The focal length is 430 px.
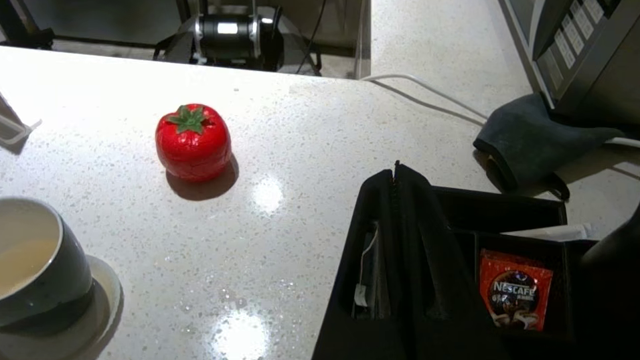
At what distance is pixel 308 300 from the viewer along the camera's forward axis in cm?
39.6

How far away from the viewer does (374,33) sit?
662 millimetres

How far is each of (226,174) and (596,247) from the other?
1.218 ft

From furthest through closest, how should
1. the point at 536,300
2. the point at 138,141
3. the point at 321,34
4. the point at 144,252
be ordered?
1. the point at 321,34
2. the point at 138,141
3. the point at 144,252
4. the point at 536,300

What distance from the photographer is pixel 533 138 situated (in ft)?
1.593

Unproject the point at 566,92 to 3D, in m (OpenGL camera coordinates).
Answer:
(0.297, 0.106, -0.498)

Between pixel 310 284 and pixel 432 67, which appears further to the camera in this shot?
pixel 432 67

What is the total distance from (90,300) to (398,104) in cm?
40.7

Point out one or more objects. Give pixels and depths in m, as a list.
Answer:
- red-and-black sachet (515, 290): 0.358 m
- black cup (3, 271): 0.353 m

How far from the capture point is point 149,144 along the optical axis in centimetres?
51.6

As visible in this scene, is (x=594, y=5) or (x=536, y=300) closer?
(x=536, y=300)

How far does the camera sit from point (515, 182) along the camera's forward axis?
465 millimetres

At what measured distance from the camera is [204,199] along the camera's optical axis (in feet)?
1.537

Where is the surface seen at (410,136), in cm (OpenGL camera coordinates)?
(11.2, 5.4, -52.9)

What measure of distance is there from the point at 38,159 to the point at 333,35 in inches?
54.28

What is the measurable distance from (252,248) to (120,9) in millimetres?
1550

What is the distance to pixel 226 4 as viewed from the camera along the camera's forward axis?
167.6 cm

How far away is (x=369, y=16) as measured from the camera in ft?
2.307
